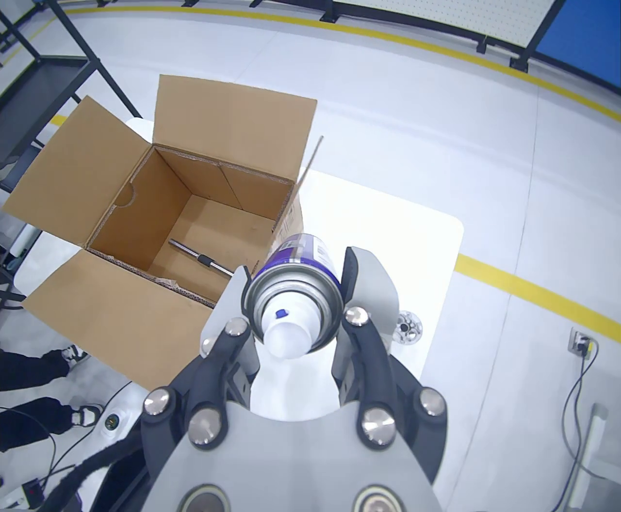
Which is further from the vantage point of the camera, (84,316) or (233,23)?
(233,23)

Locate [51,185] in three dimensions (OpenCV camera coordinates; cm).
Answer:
(-39.5, -11.8, 35.1)

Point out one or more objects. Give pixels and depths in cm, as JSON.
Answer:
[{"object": "purple spray can", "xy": [299, 282], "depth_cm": 9.7}, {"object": "dark grip", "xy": [201, 259], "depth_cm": 50.0}, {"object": "open cardboard box", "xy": [88, 170], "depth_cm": 38.3}]

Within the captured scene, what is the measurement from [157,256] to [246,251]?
207mm

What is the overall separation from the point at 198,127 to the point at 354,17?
234.8 cm

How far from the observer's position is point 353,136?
140.7 cm

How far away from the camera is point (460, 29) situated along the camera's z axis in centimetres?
146.9

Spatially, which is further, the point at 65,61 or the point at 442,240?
the point at 65,61

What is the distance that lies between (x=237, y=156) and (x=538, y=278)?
1424 millimetres

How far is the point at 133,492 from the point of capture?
2.068 ft

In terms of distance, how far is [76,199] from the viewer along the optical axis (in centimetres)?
37.5

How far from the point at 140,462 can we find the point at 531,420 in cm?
142.4

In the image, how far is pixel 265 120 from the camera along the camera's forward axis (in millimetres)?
377

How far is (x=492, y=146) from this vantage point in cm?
131.5

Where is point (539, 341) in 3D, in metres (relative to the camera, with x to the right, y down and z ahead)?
(1.048, 0.358, 0.932)

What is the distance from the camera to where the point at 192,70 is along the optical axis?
5.654ft

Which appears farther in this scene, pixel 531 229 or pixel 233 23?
pixel 233 23

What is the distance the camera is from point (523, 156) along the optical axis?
1.275 meters
